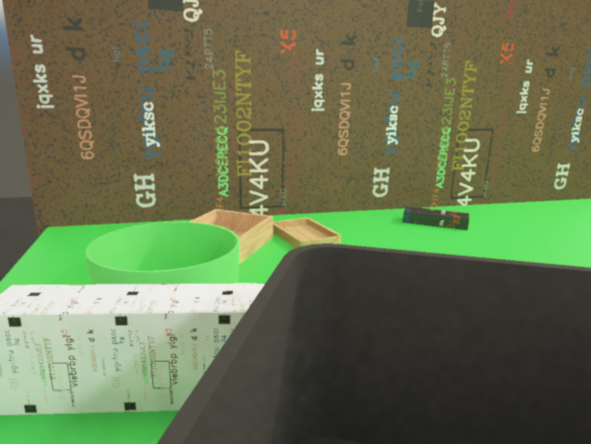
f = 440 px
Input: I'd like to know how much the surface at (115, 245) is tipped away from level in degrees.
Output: 89
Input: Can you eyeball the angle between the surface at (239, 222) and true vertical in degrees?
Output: 0
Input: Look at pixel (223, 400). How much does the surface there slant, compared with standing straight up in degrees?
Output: 0
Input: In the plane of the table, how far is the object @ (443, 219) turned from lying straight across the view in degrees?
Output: 21
